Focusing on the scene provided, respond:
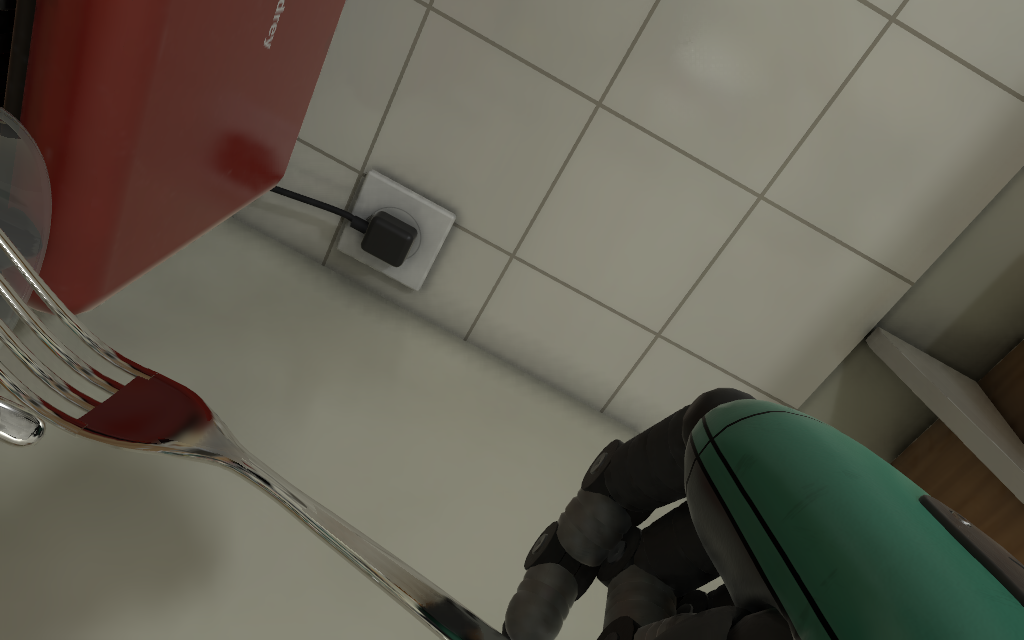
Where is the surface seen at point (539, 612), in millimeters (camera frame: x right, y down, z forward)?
(6, 68, 167)

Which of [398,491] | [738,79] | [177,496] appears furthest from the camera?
[738,79]

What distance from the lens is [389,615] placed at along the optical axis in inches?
16.50

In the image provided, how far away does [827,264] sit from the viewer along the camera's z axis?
594mm

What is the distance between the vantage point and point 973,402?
1.849 ft

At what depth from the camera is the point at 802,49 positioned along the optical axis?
1.715 feet

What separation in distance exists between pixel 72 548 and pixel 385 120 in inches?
15.12

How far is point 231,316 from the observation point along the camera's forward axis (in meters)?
0.556

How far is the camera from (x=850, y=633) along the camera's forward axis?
0.260ft

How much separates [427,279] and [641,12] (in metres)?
0.288

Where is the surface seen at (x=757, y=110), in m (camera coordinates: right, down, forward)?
(0.187, -0.160, 0.547)

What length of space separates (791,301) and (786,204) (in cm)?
8.8

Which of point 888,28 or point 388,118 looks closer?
point 888,28

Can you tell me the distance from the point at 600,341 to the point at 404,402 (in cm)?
19.5

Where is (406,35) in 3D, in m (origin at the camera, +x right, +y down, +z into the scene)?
(-0.083, -0.223, 0.562)

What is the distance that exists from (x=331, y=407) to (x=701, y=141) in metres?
0.351

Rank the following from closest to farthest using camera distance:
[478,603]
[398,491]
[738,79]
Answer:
[478,603] < [398,491] < [738,79]

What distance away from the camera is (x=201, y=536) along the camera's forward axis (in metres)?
0.403

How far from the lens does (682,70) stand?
21.34 inches

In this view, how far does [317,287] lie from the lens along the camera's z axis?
63.9 cm

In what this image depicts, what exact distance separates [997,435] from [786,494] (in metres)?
0.534

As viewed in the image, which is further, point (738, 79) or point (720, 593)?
point (738, 79)

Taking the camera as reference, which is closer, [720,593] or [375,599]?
[720,593]
